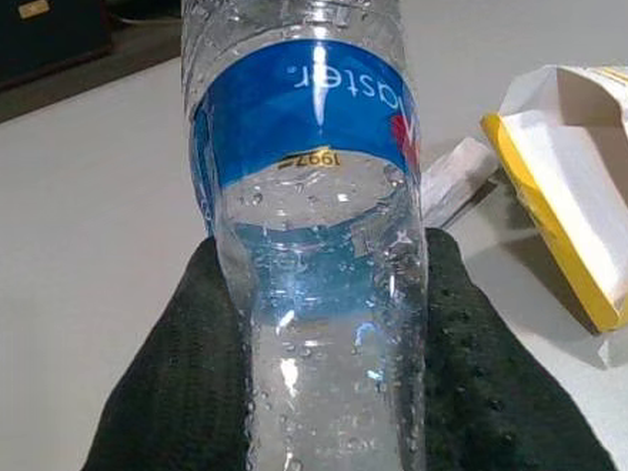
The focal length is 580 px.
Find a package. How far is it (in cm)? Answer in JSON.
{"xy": [607, 150], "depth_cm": 24.4}
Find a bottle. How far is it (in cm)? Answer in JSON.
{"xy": [299, 103], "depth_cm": 8.8}
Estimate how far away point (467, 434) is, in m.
0.06
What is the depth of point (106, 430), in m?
0.06
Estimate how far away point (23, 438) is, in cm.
24.5
